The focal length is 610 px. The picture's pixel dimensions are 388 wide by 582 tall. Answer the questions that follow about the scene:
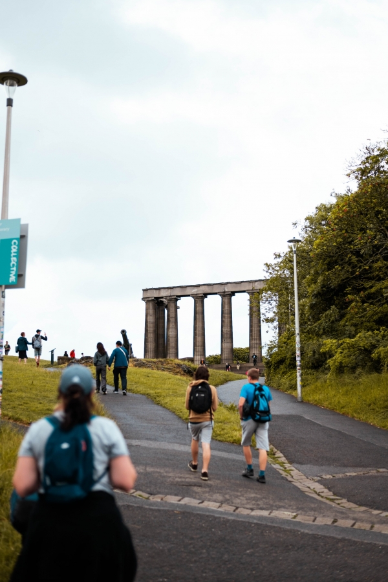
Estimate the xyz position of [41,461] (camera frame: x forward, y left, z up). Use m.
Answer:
(3.45, 0.86, -0.96)

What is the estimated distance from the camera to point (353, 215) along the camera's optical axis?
23.0 m

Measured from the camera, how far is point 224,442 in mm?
14844

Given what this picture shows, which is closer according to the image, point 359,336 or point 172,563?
point 172,563

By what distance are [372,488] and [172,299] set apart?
64.1m

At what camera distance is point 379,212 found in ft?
74.6

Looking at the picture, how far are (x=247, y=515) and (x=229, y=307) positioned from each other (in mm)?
63345

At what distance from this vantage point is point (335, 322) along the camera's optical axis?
29.0 metres

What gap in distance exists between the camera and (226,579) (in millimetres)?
5859

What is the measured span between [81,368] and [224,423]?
13.8 meters

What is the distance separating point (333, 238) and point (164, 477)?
16226 millimetres

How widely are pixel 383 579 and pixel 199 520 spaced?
7.94 feet

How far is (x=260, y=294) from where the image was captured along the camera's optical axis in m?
43.4

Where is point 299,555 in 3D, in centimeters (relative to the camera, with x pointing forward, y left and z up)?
(666, -115, -287)

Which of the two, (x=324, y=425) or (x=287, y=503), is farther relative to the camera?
(x=324, y=425)

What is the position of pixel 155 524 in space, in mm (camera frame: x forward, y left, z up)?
(7398, 464, -2809)

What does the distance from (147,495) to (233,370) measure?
56558 mm

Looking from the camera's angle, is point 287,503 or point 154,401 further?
point 154,401

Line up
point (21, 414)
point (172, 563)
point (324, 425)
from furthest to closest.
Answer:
1. point (324, 425)
2. point (21, 414)
3. point (172, 563)

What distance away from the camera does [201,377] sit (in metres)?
10.5

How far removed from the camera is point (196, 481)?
10.0 metres

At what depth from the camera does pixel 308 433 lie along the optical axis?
17016mm

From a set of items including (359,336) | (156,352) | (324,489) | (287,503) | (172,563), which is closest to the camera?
(172,563)
